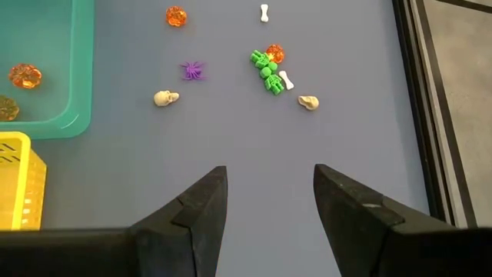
Does the small purple plastic spider lie on the left-hand or right-hand side of the gripper? left
Need to know: does aligning with the yellow basket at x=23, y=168 require a leftward move of the jaws? (yes/no) yes
Please tell me if, in the camera image, the end effector must shift up or down to be aimed at the small purple plastic spider. up
